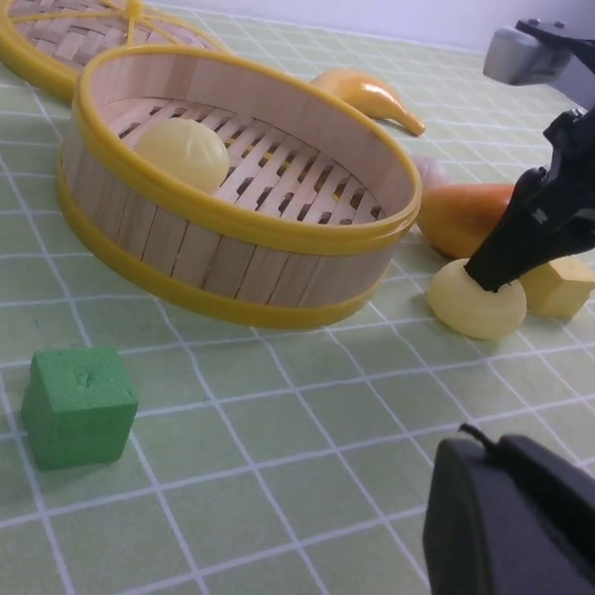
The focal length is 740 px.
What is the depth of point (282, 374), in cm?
37.6
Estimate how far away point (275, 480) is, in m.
0.32
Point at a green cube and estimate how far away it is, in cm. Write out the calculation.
Location: (78, 403)
Endpoints: (73, 349), (85, 464)
Size in pixels = sqrt((85 - 73)^2 + (464 - 349)^2) = 116 px
Real size ≈ 4.6 cm
Depth = focal length * real size / size in pixels = 740 * 4.6 / 116 = 29.3 cm
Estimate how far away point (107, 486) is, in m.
0.29
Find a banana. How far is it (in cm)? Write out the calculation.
Location: (346, 83)
Endpoints: (326, 70), (425, 127)
Size in pixels = sqrt((425 - 326)^2 + (127 - 70)^2) = 114 px
Real size ≈ 10.7 cm
Depth = focal length * real size / size in pixels = 740 * 10.7 / 114 = 69.5 cm
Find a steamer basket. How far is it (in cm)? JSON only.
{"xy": [266, 254], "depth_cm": 37.4}
